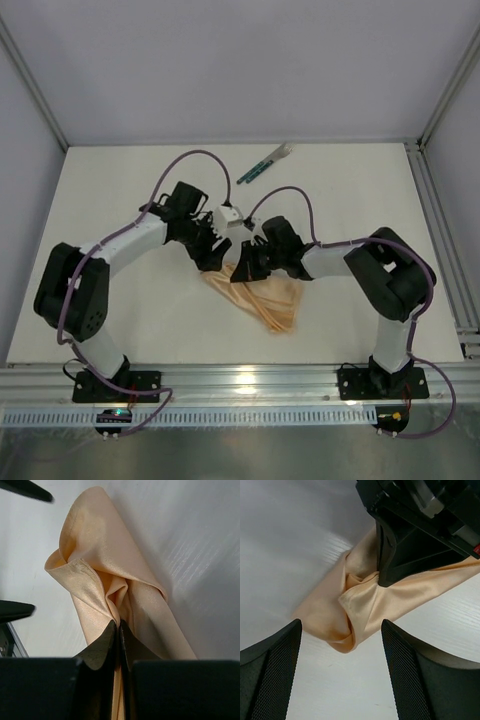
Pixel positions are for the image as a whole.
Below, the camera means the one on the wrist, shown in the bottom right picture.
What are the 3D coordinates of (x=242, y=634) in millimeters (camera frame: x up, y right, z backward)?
(-36, -120, -191)

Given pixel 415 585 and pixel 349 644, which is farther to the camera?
pixel 415 585

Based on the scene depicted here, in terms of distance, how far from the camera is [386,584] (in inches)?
7.45

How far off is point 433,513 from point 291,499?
0.468ft

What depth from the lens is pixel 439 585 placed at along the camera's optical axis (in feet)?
0.720

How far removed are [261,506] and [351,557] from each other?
0.094 metres

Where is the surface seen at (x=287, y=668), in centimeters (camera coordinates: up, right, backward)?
(-3.9, -4.2, -11.0)

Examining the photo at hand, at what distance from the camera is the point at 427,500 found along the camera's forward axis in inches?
2.98

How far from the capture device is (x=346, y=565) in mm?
192

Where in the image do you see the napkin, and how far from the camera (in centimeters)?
(359, 605), 18.2 centimeters

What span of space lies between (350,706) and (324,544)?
0.193 meters

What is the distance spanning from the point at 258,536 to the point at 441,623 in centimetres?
21.9

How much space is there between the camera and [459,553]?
13.6 centimetres

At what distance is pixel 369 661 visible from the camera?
23.0 centimetres

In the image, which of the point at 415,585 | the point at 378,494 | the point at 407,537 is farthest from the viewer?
the point at 415,585

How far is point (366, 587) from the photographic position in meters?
0.183

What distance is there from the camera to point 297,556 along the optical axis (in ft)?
0.611

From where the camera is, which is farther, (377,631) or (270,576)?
(377,631)
